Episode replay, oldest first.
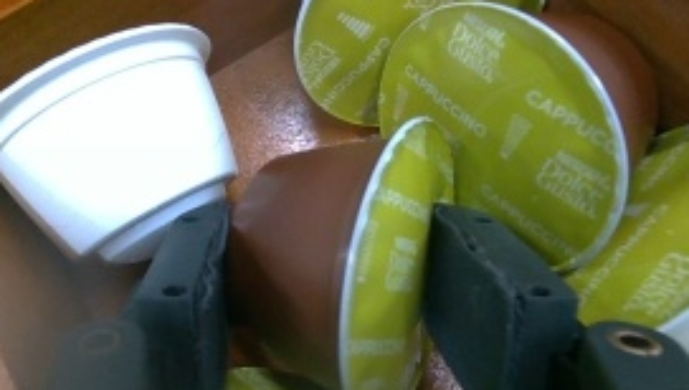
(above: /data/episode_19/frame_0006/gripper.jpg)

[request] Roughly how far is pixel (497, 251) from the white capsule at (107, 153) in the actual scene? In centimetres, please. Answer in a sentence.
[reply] A straight line from pixel (497, 251) to the white capsule at (107, 153) would be 6.3 centimetres long.
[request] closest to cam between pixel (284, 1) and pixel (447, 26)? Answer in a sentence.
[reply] Of pixel (284, 1) and pixel (447, 26), the camera is closer to pixel (447, 26).
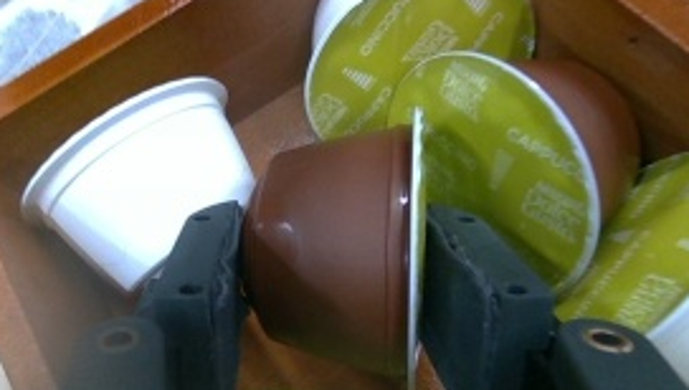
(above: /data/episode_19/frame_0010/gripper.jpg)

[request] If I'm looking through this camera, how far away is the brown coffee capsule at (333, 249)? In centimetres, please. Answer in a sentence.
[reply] From the lens, the brown coffee capsule at (333, 249) is about 8.2 centimetres away.
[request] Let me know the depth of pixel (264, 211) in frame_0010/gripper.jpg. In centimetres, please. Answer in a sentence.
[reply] The camera sees pixel (264, 211) in frame_0010/gripper.jpg at a depth of 8.7 centimetres.
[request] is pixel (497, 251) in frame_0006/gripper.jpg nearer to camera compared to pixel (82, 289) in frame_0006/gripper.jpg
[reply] yes
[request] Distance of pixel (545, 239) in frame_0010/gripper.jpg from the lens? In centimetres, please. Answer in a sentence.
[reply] Pixel (545, 239) in frame_0010/gripper.jpg is at a depth of 10.1 centimetres.
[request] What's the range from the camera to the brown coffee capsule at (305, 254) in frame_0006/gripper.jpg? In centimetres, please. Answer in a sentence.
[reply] The distance between the lens and the brown coffee capsule at (305, 254) in frame_0006/gripper.jpg is 7.6 centimetres.
